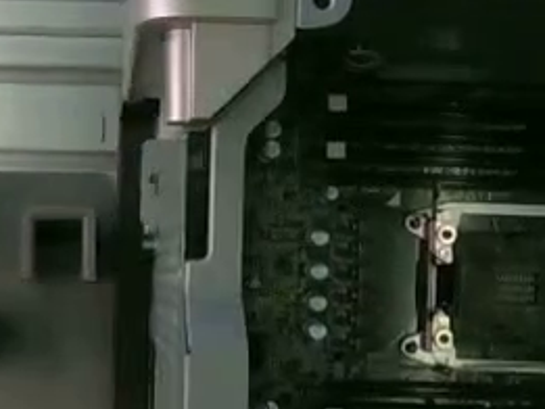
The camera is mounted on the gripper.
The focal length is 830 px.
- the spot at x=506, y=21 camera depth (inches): 11
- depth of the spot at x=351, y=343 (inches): 15
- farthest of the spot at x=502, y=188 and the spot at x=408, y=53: spot at x=502, y=188
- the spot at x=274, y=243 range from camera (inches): 15
